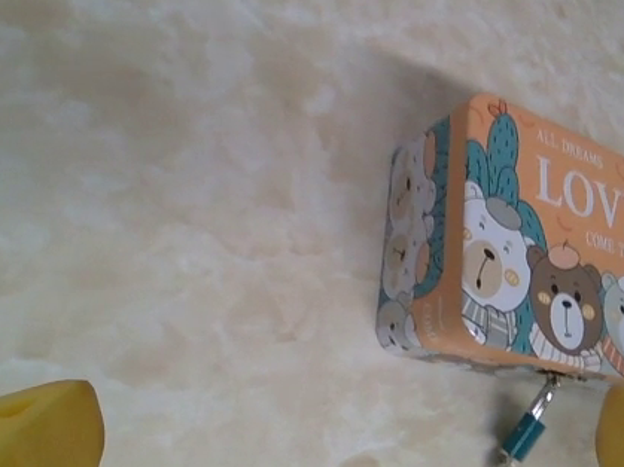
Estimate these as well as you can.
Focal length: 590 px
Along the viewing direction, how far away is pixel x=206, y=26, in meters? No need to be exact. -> 0.32
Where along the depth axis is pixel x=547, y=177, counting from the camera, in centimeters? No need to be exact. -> 30
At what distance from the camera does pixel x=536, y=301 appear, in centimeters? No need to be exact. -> 27
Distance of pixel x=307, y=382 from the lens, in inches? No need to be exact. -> 11
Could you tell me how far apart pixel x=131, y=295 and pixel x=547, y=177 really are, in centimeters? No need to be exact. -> 21
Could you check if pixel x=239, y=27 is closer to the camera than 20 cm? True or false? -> False
